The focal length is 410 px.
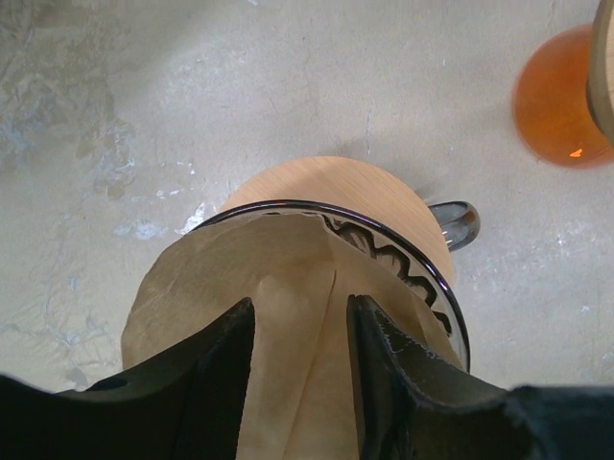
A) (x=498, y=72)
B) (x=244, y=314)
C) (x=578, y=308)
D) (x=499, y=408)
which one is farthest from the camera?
(x=578, y=308)

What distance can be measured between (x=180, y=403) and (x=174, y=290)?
65 millimetres

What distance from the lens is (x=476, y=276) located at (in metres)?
0.29

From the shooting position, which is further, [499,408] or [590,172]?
[590,172]

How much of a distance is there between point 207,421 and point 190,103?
0.835 ft

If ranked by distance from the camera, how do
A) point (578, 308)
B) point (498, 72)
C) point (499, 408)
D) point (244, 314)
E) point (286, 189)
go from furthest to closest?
point (578, 308), point (498, 72), point (286, 189), point (244, 314), point (499, 408)

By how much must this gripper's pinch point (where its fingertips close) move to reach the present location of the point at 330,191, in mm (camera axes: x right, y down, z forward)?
(10, -43, 36)

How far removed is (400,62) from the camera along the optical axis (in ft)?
0.90

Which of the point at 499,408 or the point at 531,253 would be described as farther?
the point at 531,253

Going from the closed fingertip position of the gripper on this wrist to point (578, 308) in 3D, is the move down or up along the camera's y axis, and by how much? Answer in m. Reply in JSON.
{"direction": "down", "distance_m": 0.032}

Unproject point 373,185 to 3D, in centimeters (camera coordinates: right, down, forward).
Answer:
(3.0, -2.0, 18.2)

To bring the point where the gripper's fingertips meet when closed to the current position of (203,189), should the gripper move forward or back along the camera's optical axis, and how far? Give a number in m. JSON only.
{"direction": "forward", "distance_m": 0.156}

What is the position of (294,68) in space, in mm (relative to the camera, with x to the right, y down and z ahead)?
(-8, -110, 282)

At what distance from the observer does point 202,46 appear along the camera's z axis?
0.29 metres

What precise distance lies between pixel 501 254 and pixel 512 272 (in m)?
0.02

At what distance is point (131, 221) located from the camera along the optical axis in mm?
314

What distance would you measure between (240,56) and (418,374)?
0.861 feet

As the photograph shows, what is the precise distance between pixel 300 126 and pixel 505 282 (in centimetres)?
18.5

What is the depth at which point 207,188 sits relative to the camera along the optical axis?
0.30 meters

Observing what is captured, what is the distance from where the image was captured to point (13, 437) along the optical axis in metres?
0.04

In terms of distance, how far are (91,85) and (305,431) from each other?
0.28 m

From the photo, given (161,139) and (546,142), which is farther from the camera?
(161,139)

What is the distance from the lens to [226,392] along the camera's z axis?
0.325 ft

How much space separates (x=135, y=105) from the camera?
29.9cm

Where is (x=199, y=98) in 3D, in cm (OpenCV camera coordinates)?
(-7.5, -9.2, 29.3)

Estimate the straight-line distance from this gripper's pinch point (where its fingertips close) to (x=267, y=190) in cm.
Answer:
6.3

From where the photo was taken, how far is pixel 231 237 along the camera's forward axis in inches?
4.90
